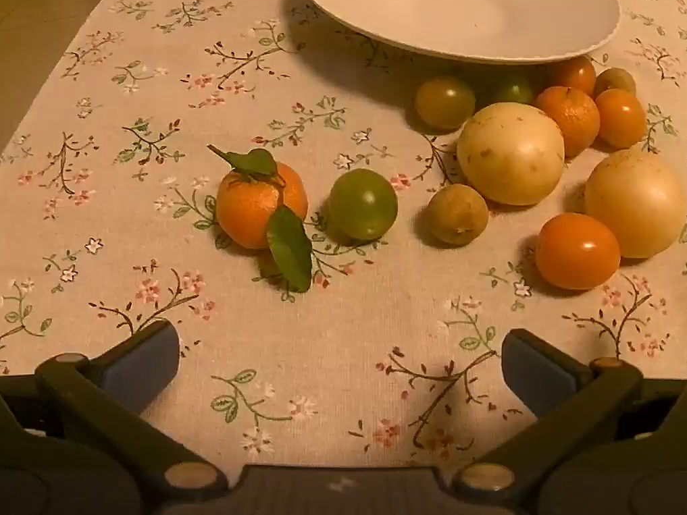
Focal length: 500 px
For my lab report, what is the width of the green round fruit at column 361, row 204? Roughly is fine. 29 mm.
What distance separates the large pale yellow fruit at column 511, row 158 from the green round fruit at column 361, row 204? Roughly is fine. 68 mm.
